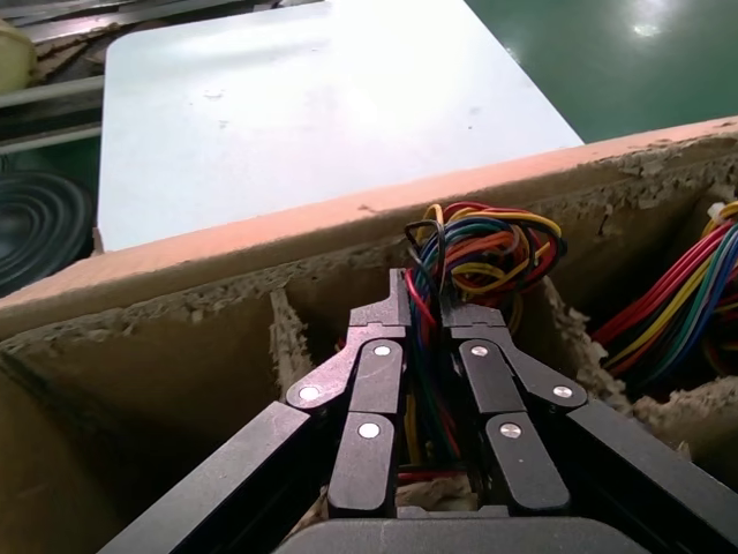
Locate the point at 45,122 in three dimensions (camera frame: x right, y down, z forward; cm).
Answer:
(-73.9, -35.2, 117.4)

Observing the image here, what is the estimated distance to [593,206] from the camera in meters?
0.205

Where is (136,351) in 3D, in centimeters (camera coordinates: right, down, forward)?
(-8.6, 2.8, 19.0)

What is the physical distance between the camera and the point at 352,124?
666 mm

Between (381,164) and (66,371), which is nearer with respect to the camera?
(66,371)

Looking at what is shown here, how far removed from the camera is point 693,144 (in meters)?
0.201

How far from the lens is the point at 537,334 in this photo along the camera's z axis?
19.4 centimetres

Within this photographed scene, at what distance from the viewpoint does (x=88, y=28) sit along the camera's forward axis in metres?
1.409

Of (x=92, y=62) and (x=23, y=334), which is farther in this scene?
(x=92, y=62)

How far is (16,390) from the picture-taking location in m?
0.174

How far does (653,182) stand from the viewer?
205 mm

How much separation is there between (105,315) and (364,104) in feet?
1.892

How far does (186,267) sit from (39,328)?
53 mm

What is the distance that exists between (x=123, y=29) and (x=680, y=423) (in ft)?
5.360

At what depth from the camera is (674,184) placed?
0.207 meters

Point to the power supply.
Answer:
(477, 260)

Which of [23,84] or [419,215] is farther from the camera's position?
[23,84]

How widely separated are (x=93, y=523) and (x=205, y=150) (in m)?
0.526
